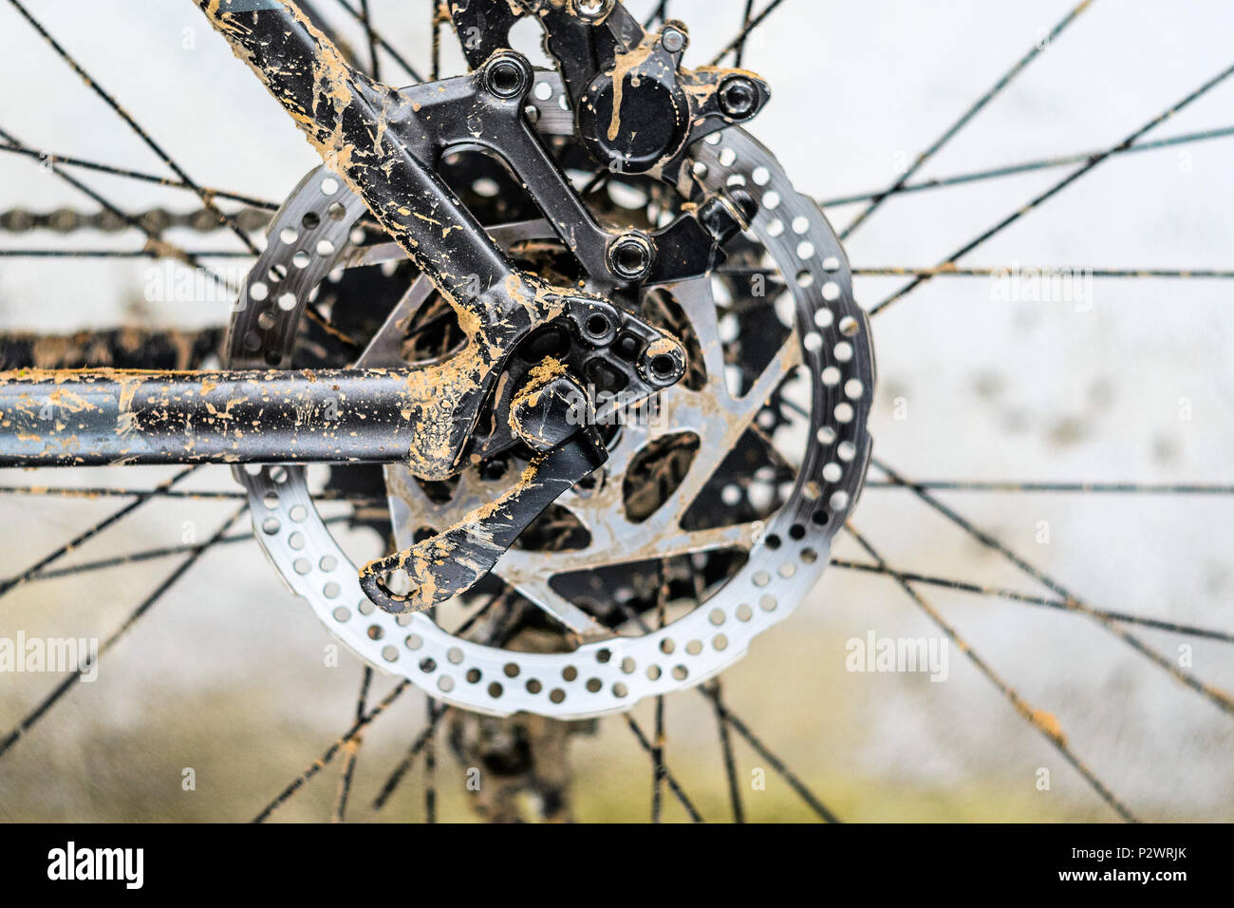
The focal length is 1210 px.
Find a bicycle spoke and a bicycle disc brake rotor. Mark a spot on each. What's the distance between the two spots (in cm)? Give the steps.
Bicycle spoke: at (1006, 689), depth ≈ 33.2 cm
Bicycle disc brake rotor: at (620, 537), depth ≈ 29.2 cm
Offset in the image plane ≈ 11.5 cm
Depth offset = 33.2 - 29.2 = 4.0 cm
Straight-line distance = √(offset in the image plane² + depth offset²) = √(11.5² + 4.0²) = 12.2 cm
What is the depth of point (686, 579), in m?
0.33
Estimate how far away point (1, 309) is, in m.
0.41
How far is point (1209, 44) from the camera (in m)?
0.39
